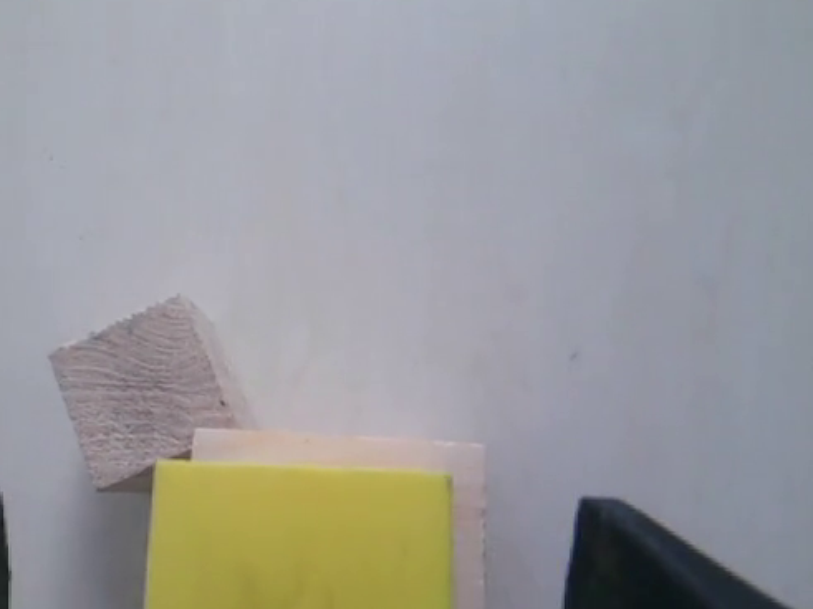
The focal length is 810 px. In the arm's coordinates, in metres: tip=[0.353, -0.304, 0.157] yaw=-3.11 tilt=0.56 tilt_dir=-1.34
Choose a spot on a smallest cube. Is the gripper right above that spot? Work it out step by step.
Smallest cube: at (146, 381)
Where the gripper would land: (321, 538)
Error right in the picture ≈ -0.064 m
Error up in the picture ≈ 0.043 m
Picture right, in the arm's axes = (cos(yaw), sin(yaw)) = (cos(-3.11), sin(-3.11)) = (-1.000, -0.032)
Picture up, in the arm's axes = (-sin(yaw), cos(yaw)) = (0.032, -1.000)
Move = error right · picture right + error up · picture up = -0.064 · (-1.000, -0.032) + 0.043 · (0.032, -1.000) = (0.065, -0.041) m
Target = tip + move = (0.353, -0.304) + (0.065, -0.041) = (0.418, -0.345) m
Distance to move = √(0.065² + (-0.041)²) = 0.077 m
Lined up (within 0.02 m)? 0.077 ≥ 0.02, so no
